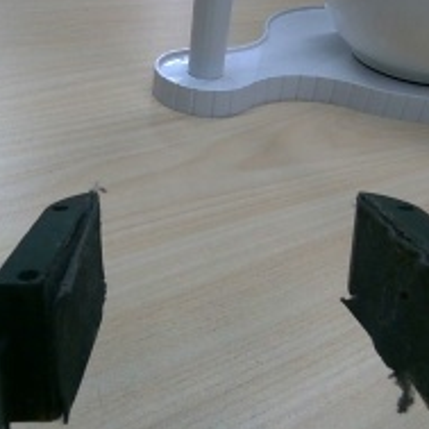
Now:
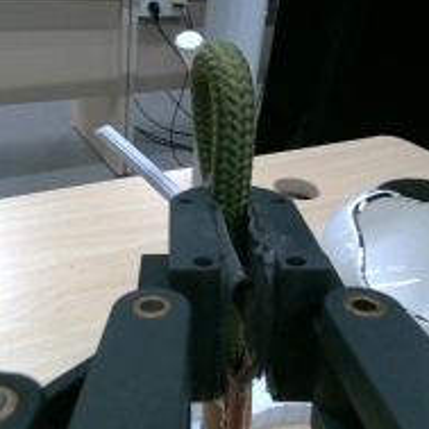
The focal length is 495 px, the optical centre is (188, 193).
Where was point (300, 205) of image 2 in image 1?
out of view
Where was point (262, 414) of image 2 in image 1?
[276, 82]
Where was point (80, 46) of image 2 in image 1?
out of view
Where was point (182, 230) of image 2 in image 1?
on the gripper
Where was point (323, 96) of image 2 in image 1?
out of view
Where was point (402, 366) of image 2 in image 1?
on the gripper
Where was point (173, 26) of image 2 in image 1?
out of view
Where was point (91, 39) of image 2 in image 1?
out of view
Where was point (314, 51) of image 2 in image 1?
out of view
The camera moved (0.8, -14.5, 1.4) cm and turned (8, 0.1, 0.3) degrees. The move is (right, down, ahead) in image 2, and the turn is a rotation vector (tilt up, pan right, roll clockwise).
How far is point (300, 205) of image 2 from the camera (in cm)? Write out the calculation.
In image 1: out of view, so can't triangulate
Estimated depth ≈ 50.7 cm
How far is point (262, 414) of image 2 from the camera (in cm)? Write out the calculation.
In image 1: (276, 82)
Lens distortion: small
Corrected for the turn = (276, 82) rotated by (-8, -0.1, -0.3) degrees = (273, 152)
Shift in y = 152 - 414 = -262 px
Pixels from centre = 152 - 193 = -41 px
Depth = (focal length · move down - pixels from centre · move ahead) / shift = (495 · (-14.5) - (-41) · 1.4) / (-262) = (-7177.5 - (-57.4)) / (-262) = -7120.1 / (-262) = 27.2 cm
